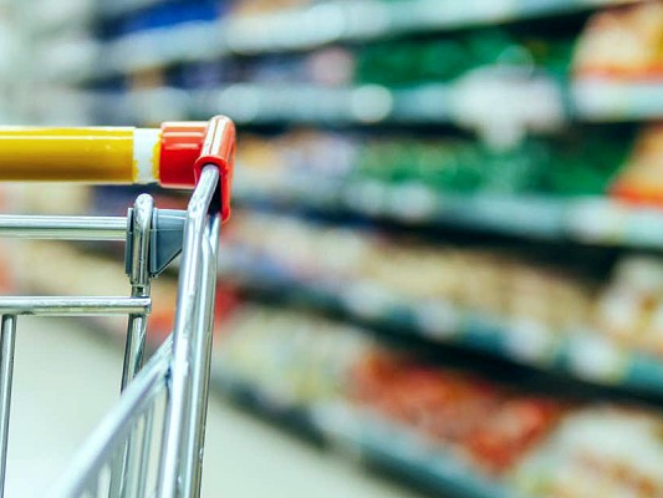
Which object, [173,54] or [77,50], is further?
[77,50]

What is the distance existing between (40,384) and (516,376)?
2.00 meters

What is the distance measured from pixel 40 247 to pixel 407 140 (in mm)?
3340

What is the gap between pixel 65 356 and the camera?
4305 mm

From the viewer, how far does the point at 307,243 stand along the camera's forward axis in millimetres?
3292

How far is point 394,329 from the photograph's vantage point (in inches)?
127

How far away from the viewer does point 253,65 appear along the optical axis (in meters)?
3.73

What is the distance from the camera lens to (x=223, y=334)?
12.4 feet

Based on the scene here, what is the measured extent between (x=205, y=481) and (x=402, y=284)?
0.84 metres

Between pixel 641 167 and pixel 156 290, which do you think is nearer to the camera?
pixel 641 167

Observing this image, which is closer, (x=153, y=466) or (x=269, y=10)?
(x=153, y=466)

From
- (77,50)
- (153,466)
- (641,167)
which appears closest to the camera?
(641,167)

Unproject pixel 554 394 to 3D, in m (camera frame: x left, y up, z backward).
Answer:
(-0.66, -0.43, -2.69)

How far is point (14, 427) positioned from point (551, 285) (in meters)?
1.84

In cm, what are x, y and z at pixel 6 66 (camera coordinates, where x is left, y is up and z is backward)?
(206, 116, -575)

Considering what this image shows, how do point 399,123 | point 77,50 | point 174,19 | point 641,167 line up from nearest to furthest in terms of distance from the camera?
point 641,167 → point 399,123 → point 174,19 → point 77,50

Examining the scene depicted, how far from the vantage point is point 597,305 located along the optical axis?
2.35 m

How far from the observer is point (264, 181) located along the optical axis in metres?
3.42

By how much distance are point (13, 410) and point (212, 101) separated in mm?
1435

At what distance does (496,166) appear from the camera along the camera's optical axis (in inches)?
98.7

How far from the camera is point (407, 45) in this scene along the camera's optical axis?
2.96 meters

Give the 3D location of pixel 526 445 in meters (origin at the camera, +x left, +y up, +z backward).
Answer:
(-0.52, -0.52, -2.40)

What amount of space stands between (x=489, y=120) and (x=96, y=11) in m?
3.19
